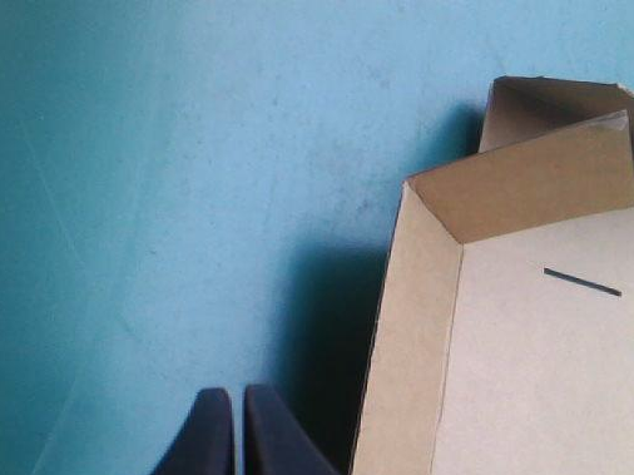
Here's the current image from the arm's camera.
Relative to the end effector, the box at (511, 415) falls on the right.
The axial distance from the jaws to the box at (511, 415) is twenty-one centimetres.
